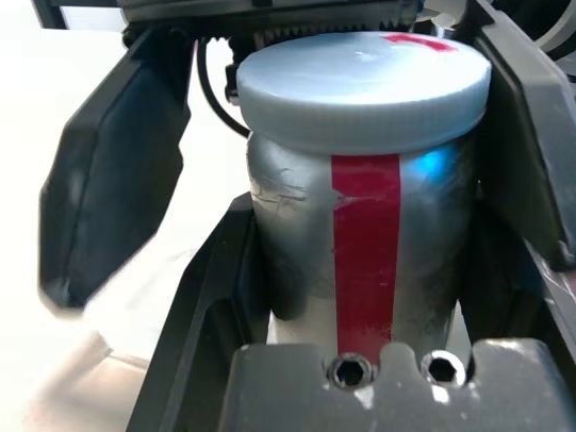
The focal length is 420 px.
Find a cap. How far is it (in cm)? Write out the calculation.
Position in the image: (368, 92)
Opposite edges: (239, 93), (487, 93)
Size in pixels = 487 - 239 = 248 px
Actual size ~ 5.3 cm
Depth = focal length * actual size / size in pixels = 420 * 5.3 / 248 = 9.0 cm
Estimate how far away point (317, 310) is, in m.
0.10
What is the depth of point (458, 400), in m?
0.06
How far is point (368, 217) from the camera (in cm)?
8.7
